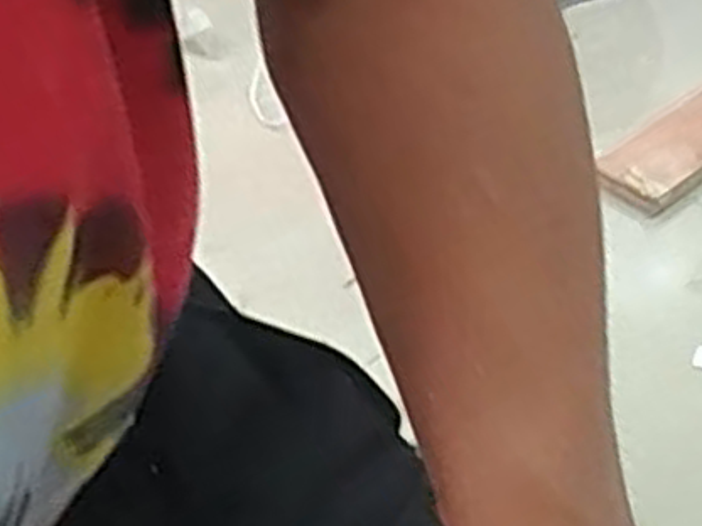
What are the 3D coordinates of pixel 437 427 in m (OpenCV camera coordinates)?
(0.021, 0.040, 0.253)

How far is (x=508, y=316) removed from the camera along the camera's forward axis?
0.801 feet

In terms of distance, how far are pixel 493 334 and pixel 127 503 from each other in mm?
223

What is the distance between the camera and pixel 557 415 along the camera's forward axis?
244 mm

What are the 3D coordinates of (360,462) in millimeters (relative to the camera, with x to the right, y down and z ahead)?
(5, 89, 471)

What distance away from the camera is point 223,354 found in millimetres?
478

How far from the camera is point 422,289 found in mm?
255

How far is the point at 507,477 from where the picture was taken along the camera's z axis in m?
0.236

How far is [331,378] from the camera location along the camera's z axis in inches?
19.47

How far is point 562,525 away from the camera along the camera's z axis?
23.3 centimetres

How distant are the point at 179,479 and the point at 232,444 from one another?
28 millimetres

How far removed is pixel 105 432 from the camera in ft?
1.121

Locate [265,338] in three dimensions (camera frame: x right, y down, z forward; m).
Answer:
(-0.035, 0.035, 0.490)

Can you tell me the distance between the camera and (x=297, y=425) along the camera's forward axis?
471 millimetres

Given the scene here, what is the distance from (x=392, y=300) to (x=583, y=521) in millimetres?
75
